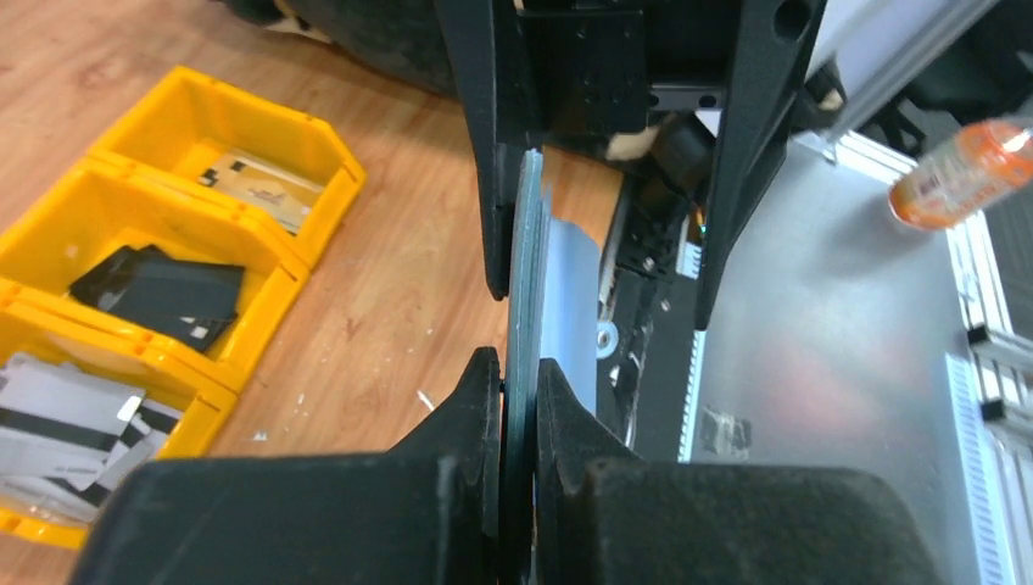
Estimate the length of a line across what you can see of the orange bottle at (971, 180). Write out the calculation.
Real span ≈ 10.1 cm
Opposite edges: (949, 140), (985, 206)
Apparent span = √((985 - 949)² + (206 - 140)²) = 75 px
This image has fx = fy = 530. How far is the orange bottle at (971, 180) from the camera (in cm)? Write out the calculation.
Depth = focal length × real span / apparent span = 530 × 10.1 / 75 = 71.4 cm
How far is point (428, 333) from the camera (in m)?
0.49
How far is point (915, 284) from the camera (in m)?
0.72
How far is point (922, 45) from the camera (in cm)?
67.0
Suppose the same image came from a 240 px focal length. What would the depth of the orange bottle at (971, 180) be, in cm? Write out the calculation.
Depth = focal length × real span / apparent span = 240 × 10.1 / 75 = 32.3 cm
